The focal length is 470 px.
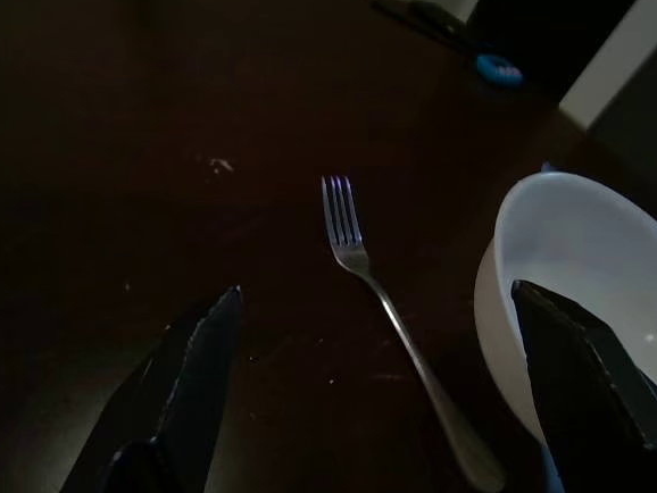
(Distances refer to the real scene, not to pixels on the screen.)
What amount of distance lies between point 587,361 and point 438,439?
0.530ft

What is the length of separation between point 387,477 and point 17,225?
204 millimetres

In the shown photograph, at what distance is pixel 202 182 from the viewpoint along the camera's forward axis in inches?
11.34

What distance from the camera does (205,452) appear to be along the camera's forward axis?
0.253 ft

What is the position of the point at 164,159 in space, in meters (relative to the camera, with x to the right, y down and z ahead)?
(-0.103, -0.055, 0.289)

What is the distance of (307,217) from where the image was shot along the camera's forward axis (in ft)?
0.984

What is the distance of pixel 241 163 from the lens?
31.7cm

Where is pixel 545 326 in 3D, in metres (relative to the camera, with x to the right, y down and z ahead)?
(0.043, 0.016, 0.091)

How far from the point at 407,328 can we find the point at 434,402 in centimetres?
4.6

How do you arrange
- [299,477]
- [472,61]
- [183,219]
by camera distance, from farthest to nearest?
1. [472,61]
2. [183,219]
3. [299,477]

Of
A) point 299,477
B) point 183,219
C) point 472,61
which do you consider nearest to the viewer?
point 299,477

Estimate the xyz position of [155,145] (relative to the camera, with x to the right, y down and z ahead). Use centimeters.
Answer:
(-11.2, -6.5, 29.6)

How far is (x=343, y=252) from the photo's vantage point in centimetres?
28.6

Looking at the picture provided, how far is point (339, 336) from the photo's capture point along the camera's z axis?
0.242m

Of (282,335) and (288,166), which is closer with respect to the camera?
(282,335)

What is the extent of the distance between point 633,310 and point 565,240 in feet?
0.151

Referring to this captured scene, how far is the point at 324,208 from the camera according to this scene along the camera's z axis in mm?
311

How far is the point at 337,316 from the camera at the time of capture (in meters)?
0.251

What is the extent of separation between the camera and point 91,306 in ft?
0.661

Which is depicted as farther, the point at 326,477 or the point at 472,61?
the point at 472,61

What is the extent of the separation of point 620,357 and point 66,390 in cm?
18.1

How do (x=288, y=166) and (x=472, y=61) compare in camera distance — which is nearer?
(x=288, y=166)

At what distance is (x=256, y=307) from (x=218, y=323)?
14.3 centimetres
